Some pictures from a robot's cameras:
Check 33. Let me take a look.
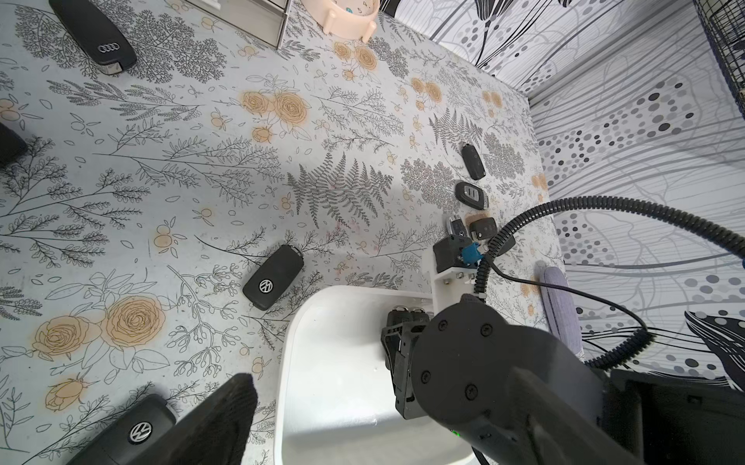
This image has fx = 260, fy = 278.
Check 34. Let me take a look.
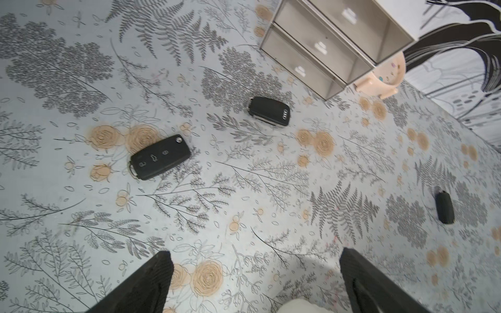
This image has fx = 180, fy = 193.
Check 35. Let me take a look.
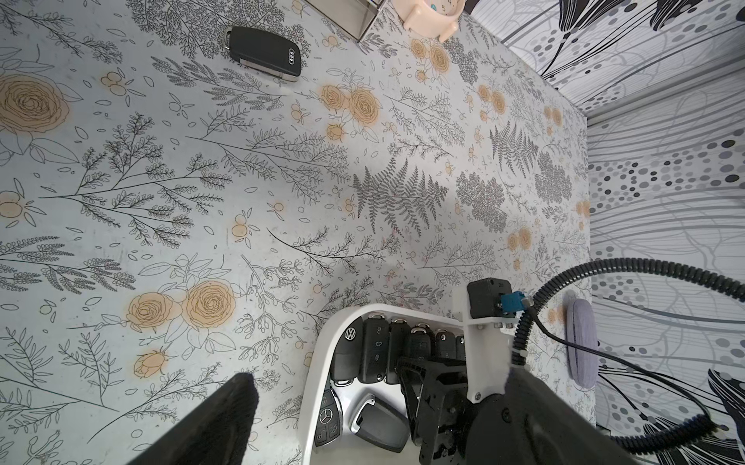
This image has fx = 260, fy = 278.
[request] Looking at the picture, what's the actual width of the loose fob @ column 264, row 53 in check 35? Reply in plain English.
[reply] The estimated width of the loose fob @ column 264, row 53 in check 35 is 3.7cm.
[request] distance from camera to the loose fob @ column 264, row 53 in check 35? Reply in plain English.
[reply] The loose fob @ column 264, row 53 in check 35 is at a depth of 25.5cm.
